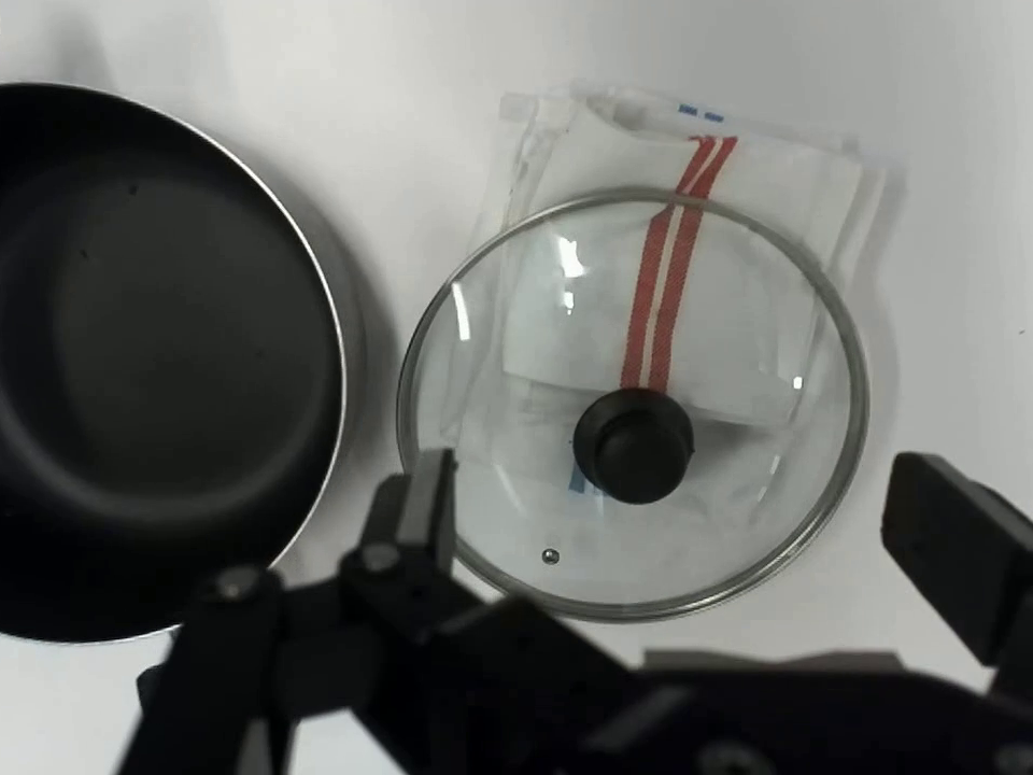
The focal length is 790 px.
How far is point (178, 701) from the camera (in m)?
0.087
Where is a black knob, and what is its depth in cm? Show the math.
Position in the image: (634, 434)
Endpoints: (576, 425), (688, 462)
Size in the image = √((688 - 576)² + (462 - 425)²) = 118 px
Physical size ≈ 6.1 cm
Depth = focal length · physical size / size in the image = 790 · 6.1 / 118 = 40.8 cm
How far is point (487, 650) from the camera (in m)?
0.089
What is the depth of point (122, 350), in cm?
44.5
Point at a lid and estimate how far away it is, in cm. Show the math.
Position in the image: (634, 369)
Endpoints: (528, 217), (743, 589)
Size in the image = √((743 - 528)² + (589 - 217)²) = 430 px
Physical size ≈ 24.6 cm
Depth = focal length · physical size / size in the image = 790 · 24.6 / 430 = 45.2 cm
